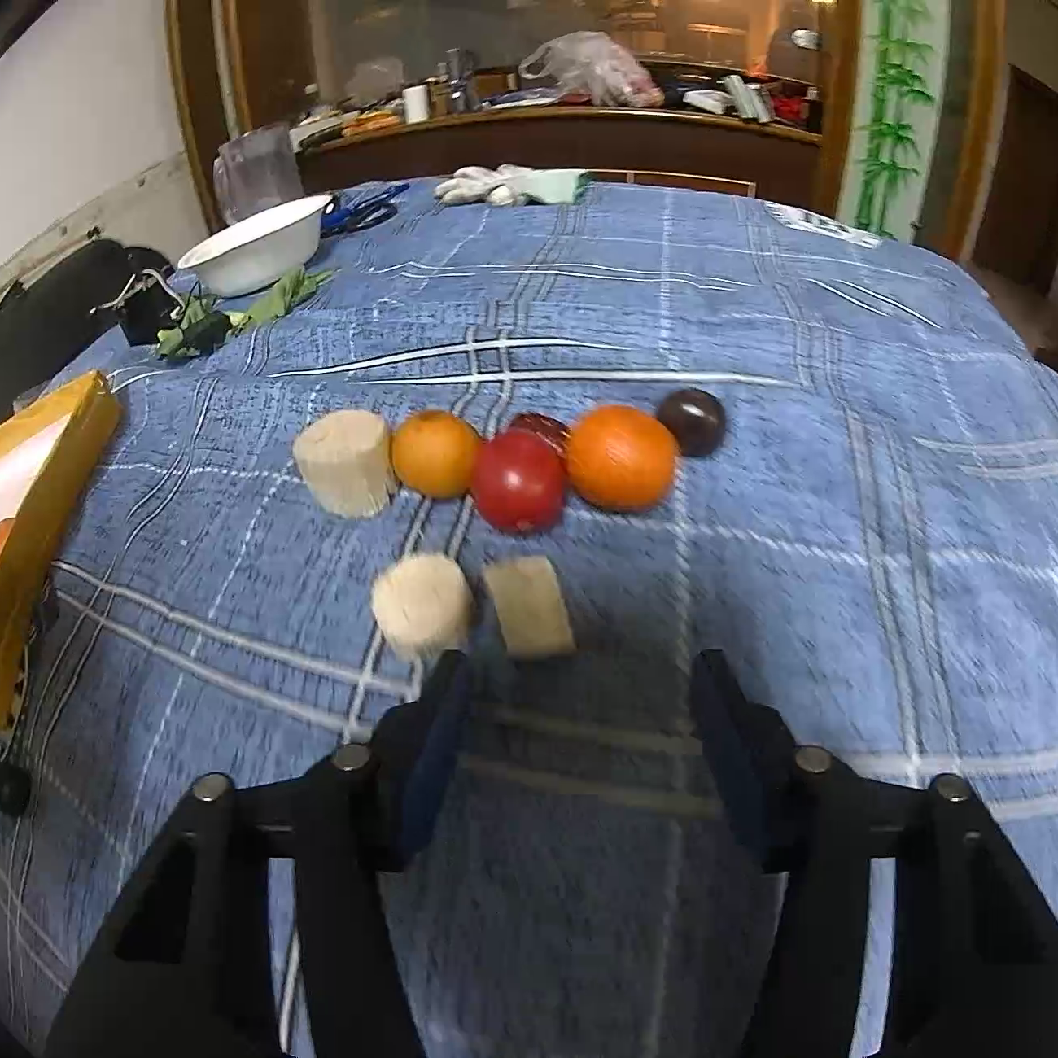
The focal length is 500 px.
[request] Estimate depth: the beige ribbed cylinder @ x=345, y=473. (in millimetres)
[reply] 150 mm
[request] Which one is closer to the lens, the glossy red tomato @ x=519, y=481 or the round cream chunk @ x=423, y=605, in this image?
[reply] the round cream chunk
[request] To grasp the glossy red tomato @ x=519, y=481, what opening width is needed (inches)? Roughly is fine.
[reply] 1 in
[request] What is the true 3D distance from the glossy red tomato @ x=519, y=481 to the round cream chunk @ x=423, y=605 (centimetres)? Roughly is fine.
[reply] 5 cm
